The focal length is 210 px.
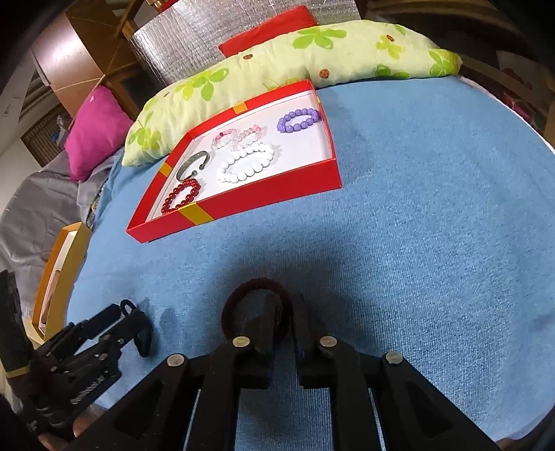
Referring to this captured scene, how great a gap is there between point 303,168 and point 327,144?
75mm

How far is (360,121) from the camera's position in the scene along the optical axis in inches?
8.37

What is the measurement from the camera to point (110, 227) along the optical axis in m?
0.367

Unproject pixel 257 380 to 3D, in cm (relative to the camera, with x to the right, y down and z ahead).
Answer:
(-0.9, 5.1, 6.8)

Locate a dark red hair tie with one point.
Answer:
(256, 284)

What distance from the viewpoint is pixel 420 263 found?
0.111m

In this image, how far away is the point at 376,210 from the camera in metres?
0.143

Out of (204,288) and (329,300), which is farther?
(204,288)

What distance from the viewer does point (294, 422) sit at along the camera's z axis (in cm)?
9.2

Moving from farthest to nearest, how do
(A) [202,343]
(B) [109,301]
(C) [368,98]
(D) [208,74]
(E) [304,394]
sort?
(D) [208,74] → (C) [368,98] → (B) [109,301] → (A) [202,343] → (E) [304,394]

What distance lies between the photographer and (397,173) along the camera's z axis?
153 millimetres

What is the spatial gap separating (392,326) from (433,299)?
3.0cm

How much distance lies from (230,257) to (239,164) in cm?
12.6

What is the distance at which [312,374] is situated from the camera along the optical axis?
0.068 metres

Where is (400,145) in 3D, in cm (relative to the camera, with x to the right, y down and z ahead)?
(11.7, -9.7, 16.9)

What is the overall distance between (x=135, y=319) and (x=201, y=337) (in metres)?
0.068

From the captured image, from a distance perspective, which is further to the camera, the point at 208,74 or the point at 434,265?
the point at 208,74

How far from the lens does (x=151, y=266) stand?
0.214 m
